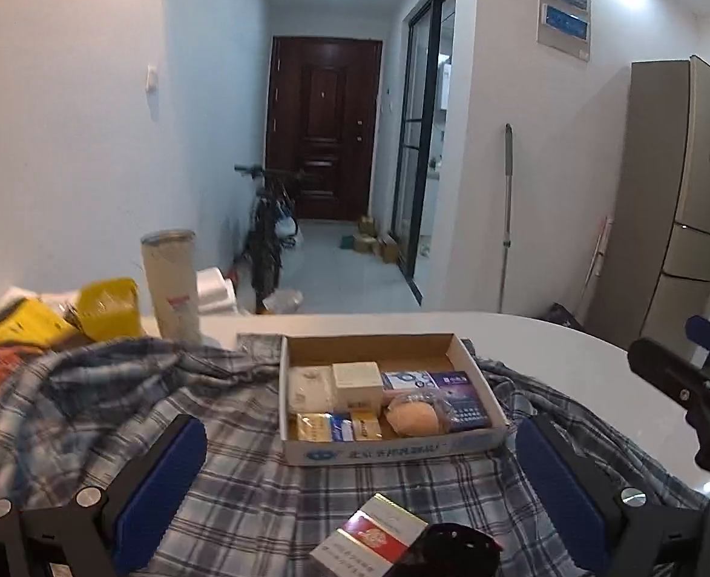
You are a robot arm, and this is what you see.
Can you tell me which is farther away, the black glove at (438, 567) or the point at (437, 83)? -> Ranking the black glove at (438, 567) and the point at (437, 83) by depth, the farther comes out as the point at (437, 83).
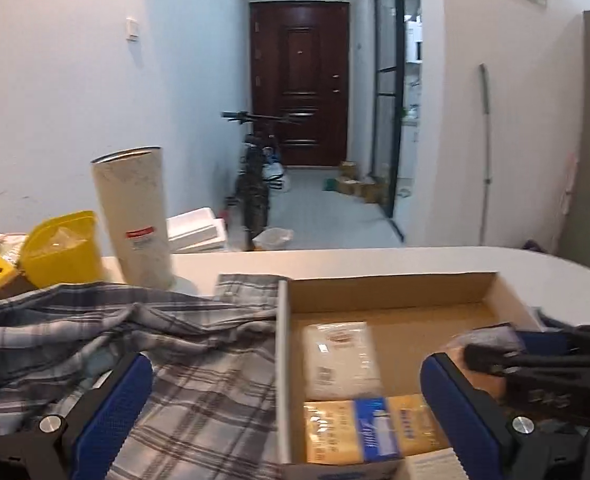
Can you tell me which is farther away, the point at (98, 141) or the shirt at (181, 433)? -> Ranking the point at (98, 141) and the shirt at (181, 433) by depth, the farther comes out as the point at (98, 141).
